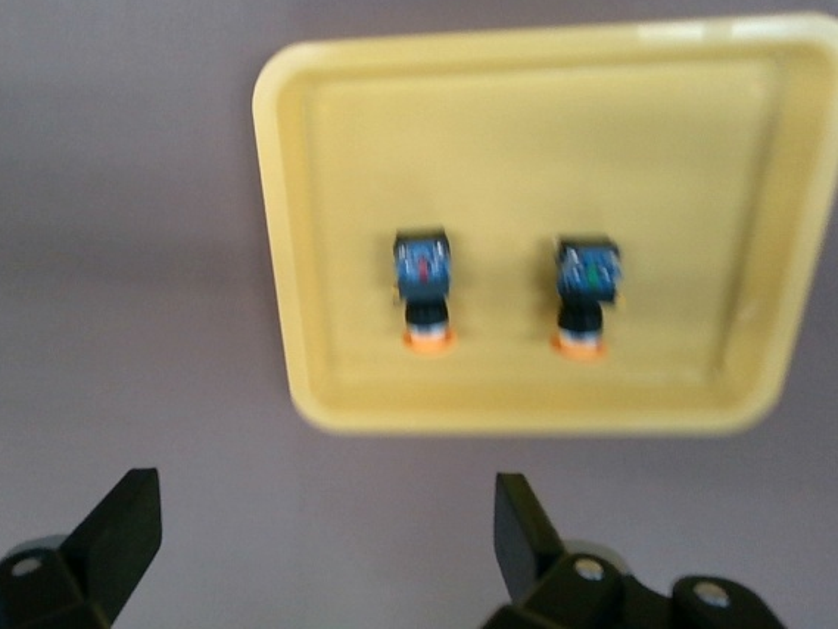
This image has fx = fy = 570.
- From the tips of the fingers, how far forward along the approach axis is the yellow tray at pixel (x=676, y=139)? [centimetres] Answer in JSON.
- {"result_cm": 19.4}
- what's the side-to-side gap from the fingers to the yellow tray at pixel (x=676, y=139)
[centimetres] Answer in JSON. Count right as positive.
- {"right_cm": 19.9}
